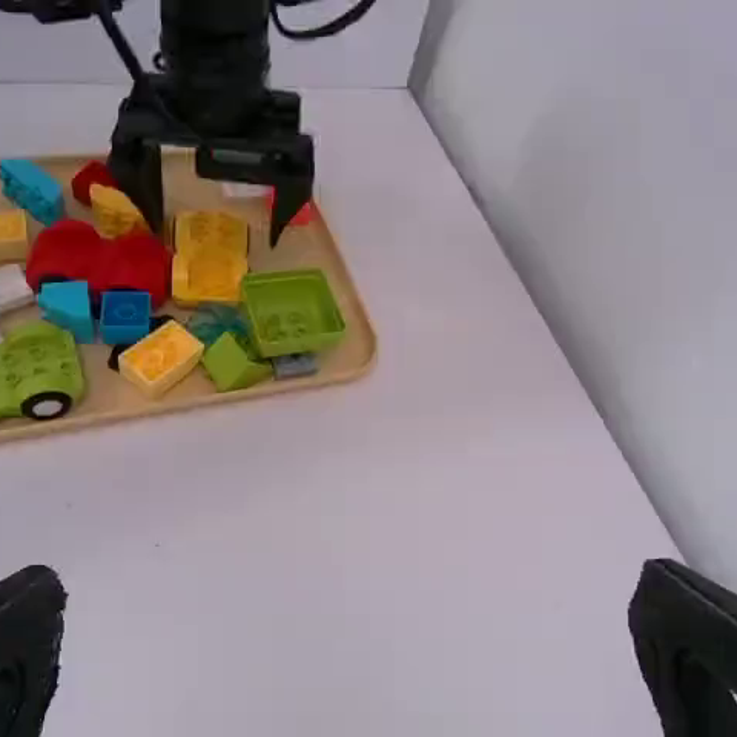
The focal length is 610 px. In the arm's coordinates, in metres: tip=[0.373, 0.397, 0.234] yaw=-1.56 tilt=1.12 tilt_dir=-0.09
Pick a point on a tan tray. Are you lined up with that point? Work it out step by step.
Tan tray: pixel (360, 343)
Where the gripper would land if it went straight down: below the picture
Error right in the picture ≈ 0.062 m
Error up in the picture ≈ 0.279 m
Picture right, in the arm's axes = (cos(yaw), sin(yaw)) = (cos(-1.56), sin(-1.56)) = (0.011, -1.000)
Picture up, in the arm's axes = (-sin(yaw), cos(yaw)) = (1.000, 0.011)
Move = error right × picture right + error up × picture up = 0.062 × (0.011, -1.000) + 0.279 × (1.000, 0.011) = (0.280, -0.059) m
New position = tip + move = (0.373, 0.397) + (0.280, -0.059) = (0.653, 0.338) m
Length of the move = √(0.280² + (-0.059)²) = 0.286 m
Lined up (within 0.02 m)? 0.286 ≥ 0.02, so no
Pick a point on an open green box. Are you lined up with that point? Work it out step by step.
Open green box: pixel (292, 312)
Where the gripper would land if it went straight down: below the picture
Error right in the picture ≈ 0.005 m
Error up in the picture ≈ 0.276 m
Picture right, in the arm's axes = (cos(yaw), sin(yaw)) = (cos(-1.56), sin(-1.56)) = (0.011, -1.000)
Picture up, in the arm's axes = (-sin(yaw), cos(yaw)) = (1.000, 0.011)
Move = error right × picture right + error up × picture up = 0.005 × (0.011, -1.000) + 0.276 × (1.000, 0.011) = (0.276, -0.002) m
New position = tip + move = (0.373, 0.397) + (0.276, -0.002) = (0.649, 0.395) m
Length of the move = √(0.276² + (-0.002)²) = 0.276 m
Lined up (within 0.02 m)? 0.276 ≥ 0.02, so no
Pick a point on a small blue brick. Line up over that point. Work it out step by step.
Small blue brick: pixel (126, 318)
Where the gripper would land if it went straight down: below the picture
Error right in the picture ≈ -0.108 m
Error up in the picture ≈ 0.255 m
Picture right, in the arm's axes = (cos(yaw), sin(yaw)) = (cos(-1.56), sin(-1.56)) = (0.011, -1.000)
Picture up, in the arm's axes = (-sin(yaw), cos(yaw)) = (1.000, 0.011)
Move = error right × picture right + error up × picture up = -0.108 × (0.011, -1.000) + 0.255 × (1.000, 0.011) = (0.254, 0.111) m
New position = tip + move = (0.373, 0.397) + (0.254, 0.111) = (0.627, 0.508) m
Length of the move = √(0.254² + 0.111²) = 0.277 m
Lined up to begin with (within 0.02 m)? 0.277 ≥ 0.02, so no
